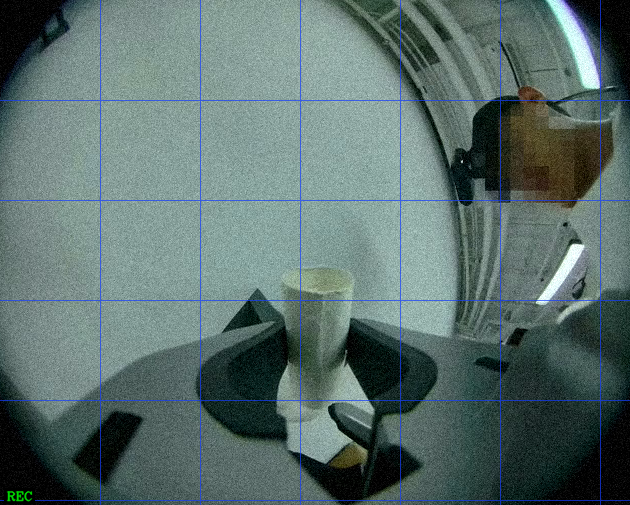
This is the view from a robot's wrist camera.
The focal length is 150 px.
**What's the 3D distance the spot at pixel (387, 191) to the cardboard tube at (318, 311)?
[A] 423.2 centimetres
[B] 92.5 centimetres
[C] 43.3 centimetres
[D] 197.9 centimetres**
C

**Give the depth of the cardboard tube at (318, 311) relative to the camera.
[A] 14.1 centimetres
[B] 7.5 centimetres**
B

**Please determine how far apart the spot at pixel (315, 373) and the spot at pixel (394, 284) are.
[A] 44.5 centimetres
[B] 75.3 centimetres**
A

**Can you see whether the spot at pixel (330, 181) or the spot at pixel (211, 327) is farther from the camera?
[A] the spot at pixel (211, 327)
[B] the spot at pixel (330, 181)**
B

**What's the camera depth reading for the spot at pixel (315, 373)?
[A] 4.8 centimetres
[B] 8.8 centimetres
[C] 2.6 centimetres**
B

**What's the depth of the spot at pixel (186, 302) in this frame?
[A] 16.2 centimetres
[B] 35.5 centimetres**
A

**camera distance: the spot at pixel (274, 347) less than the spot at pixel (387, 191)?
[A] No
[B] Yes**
B

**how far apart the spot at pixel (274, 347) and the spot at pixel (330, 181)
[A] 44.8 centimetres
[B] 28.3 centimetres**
B

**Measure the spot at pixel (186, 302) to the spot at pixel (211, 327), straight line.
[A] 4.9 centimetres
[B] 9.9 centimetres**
A

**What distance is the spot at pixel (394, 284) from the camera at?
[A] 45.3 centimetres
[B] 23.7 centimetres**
A

